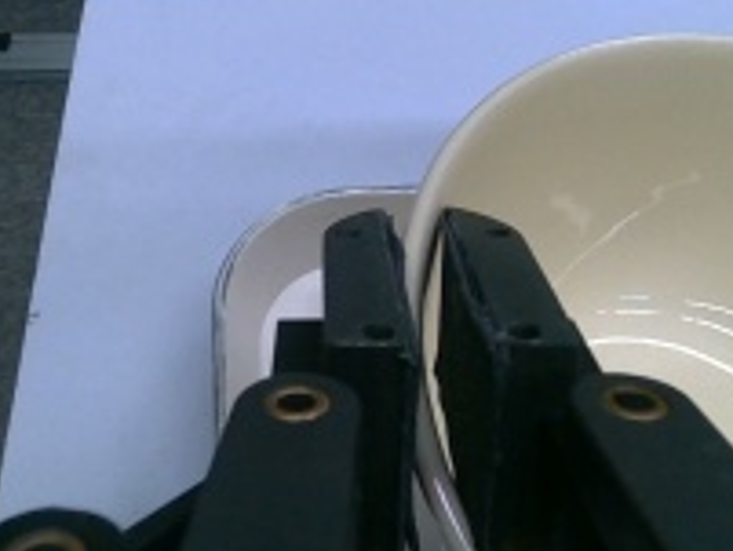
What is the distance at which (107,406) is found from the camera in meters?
0.16

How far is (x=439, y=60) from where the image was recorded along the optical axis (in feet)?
0.77

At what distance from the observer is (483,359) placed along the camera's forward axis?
0.08 m

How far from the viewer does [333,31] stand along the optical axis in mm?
236

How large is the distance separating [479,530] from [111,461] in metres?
0.10

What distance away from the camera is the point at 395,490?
7.9cm

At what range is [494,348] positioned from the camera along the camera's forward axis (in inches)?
3.07

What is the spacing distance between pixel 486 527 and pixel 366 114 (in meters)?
0.15

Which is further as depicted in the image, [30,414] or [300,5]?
[300,5]

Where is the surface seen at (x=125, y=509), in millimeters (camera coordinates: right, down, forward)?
(-45, 44, 149)

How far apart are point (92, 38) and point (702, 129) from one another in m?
0.17

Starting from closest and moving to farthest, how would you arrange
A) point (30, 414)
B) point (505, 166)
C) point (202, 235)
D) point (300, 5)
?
1. point (505, 166)
2. point (30, 414)
3. point (202, 235)
4. point (300, 5)

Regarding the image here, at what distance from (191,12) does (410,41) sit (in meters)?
0.07

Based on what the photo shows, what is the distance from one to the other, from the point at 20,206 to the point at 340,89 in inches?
33.46

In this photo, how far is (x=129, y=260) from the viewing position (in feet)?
0.59

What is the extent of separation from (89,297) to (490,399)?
12.1cm

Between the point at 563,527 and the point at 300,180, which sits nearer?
the point at 563,527

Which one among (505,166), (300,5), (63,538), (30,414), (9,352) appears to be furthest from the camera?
(9,352)

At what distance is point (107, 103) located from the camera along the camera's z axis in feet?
0.69

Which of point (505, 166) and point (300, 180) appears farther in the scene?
point (300, 180)

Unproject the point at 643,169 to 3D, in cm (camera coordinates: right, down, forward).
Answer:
(5.4, -2.1, 15.7)

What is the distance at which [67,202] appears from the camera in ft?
0.62

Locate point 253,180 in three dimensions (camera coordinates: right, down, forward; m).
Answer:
(-0.029, -0.024, 0.198)
